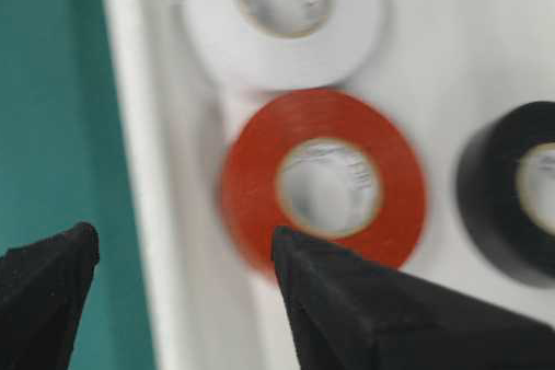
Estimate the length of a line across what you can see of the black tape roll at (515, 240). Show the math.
Actual size ≈ 5.8 cm
Edges: (505, 116), (505, 272)
Apparent size = 272 − 116 = 156 px
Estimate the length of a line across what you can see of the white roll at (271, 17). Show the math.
Actual size ≈ 7.5 cm
Edges: (185, 17), (382, 17)
Apparent size = 382 − 185 = 197 px
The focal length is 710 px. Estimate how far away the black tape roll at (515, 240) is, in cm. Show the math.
Depth = focal length × actual size ÷ apparent size = 710 × 5.8 ÷ 156 = 26.4 cm
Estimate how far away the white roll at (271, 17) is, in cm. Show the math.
Depth = focal length × actual size ÷ apparent size = 710 × 7.5 ÷ 197 = 27.0 cm
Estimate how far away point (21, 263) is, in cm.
12.0
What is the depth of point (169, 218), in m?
0.216
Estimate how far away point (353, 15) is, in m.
0.266
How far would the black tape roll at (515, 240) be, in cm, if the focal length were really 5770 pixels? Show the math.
Depth = focal length × actual size ÷ apparent size = 5770 × 5.8 ÷ 156 = 214.5 cm
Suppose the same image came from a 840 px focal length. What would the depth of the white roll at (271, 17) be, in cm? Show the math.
Depth = focal length × actual size ÷ apparent size = 840 × 7.5 ÷ 197 = 32.0 cm
